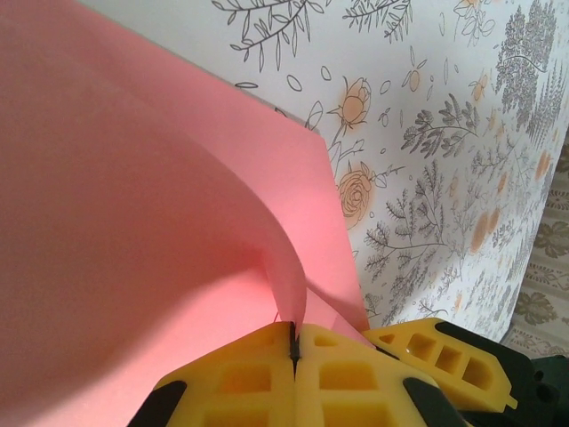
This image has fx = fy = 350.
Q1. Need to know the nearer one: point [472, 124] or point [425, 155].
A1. point [425, 155]

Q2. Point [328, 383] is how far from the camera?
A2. roughly 6.6 cm

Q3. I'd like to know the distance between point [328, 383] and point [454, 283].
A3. roughly 27.0 cm

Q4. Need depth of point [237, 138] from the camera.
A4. roughly 9.1 cm

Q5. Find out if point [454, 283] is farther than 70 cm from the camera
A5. no

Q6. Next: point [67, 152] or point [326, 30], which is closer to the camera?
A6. point [67, 152]

